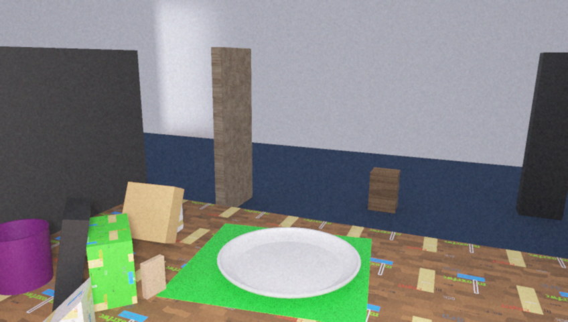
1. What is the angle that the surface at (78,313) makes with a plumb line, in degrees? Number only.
0
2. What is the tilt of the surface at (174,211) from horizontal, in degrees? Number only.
90
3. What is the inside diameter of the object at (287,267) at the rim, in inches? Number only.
10.2
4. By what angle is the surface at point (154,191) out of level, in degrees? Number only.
66
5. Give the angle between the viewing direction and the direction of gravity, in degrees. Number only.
76
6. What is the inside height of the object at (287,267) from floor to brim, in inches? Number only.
0.7
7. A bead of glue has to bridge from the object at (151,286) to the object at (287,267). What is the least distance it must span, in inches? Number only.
3.6
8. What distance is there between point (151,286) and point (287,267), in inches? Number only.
9.7
